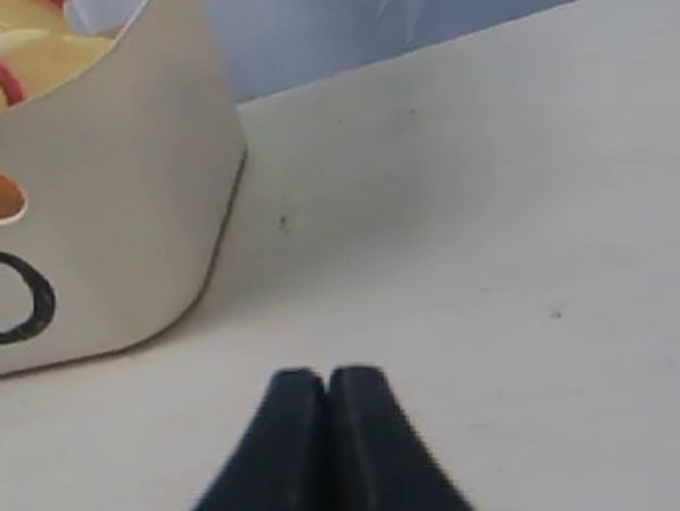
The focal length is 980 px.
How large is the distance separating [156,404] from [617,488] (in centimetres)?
21.0

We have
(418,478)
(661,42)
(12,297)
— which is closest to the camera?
(418,478)

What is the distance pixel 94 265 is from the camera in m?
0.46

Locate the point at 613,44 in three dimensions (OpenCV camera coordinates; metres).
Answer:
(0.170, -0.131, 0.605)

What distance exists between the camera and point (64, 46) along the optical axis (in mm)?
472

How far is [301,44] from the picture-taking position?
82.2 cm

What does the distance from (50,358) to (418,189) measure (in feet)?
0.69

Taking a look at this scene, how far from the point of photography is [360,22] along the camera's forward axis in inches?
31.79

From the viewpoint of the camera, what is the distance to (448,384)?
0.41m

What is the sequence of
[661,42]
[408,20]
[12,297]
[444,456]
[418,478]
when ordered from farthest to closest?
[408,20]
[661,42]
[12,297]
[444,456]
[418,478]

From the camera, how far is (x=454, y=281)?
46.2 centimetres

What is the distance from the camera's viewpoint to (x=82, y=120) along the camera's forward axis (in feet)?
1.38

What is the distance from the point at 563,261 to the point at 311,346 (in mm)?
122

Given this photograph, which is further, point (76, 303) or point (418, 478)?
point (76, 303)

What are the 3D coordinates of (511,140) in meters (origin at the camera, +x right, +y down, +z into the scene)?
(0.097, -0.065, 0.550)

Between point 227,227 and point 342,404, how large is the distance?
1.538 ft

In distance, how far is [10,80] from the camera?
0.43m

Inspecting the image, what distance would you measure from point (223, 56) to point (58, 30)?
26.0 centimetres

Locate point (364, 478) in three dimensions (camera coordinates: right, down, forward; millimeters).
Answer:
(2, 20, 91)

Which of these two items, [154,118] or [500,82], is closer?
[154,118]

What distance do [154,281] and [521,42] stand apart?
0.31 m

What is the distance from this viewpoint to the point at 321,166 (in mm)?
593

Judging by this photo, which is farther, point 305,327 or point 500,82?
point 500,82
